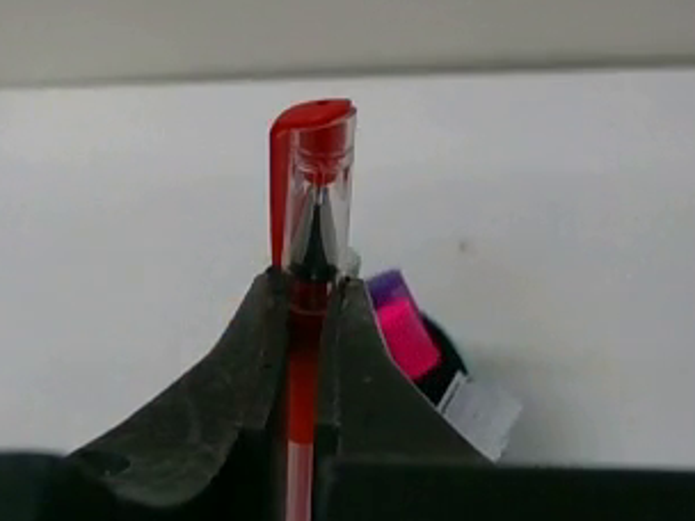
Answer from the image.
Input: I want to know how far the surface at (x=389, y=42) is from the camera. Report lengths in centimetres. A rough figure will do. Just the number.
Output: 64
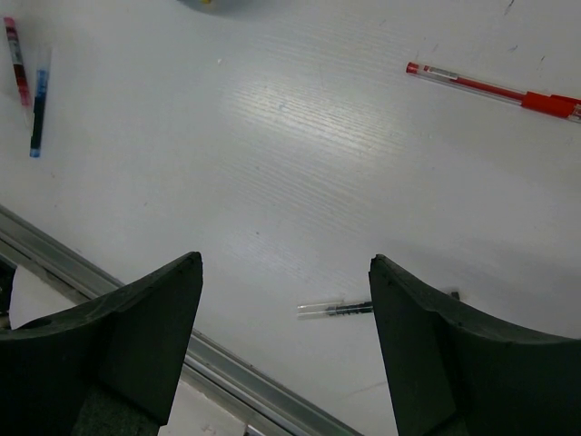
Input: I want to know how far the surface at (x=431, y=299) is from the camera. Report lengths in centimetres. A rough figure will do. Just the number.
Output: 9
